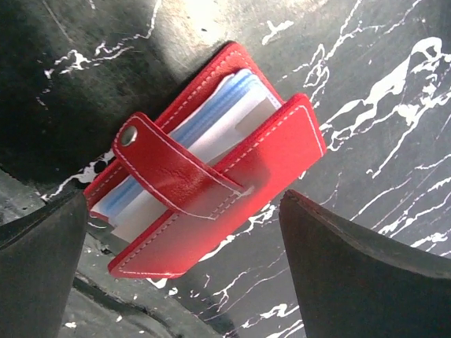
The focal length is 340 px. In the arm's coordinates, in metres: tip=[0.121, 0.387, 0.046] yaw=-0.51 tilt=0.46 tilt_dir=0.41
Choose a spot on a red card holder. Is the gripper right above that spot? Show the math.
Red card holder: pixel (210, 196)
Where the gripper would land: (182, 196)
Offset right in the image ≈ 0.006 m
Offset up in the image ≈ 0.009 m
Image right, in the arm's axes = (cos(yaw), sin(yaw)) = (cos(-0.51), sin(-0.51)) = (0.873, -0.488)
Image up, in the arm's axes = (-sin(yaw), cos(yaw)) = (0.488, 0.873)
Move = offset right × image right + offset up × image up = 0.006 × (0.873, -0.488) + 0.009 × (0.488, 0.873) = (0.010, 0.005) m
Target = tip + move = (0.121, 0.387) + (0.010, 0.005) = (0.131, 0.392) m
Distance to move = √(0.010² + 0.005²) = 0.011 m
Lined up (within 0.02 m)? 0.011 < 0.02, so yes
